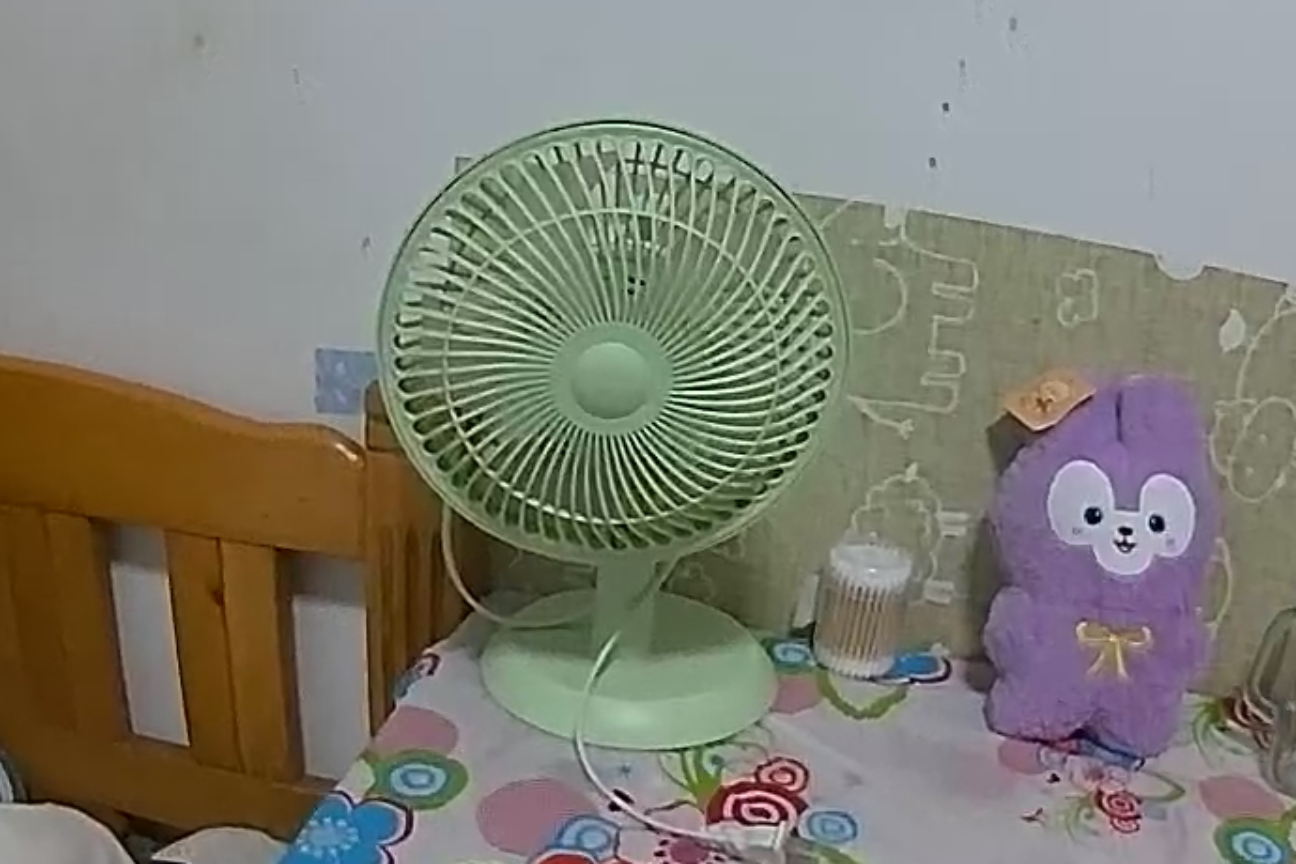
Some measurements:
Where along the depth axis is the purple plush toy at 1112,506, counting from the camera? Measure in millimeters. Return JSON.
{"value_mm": 638}
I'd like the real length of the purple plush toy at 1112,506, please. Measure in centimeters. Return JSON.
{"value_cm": 20.8}
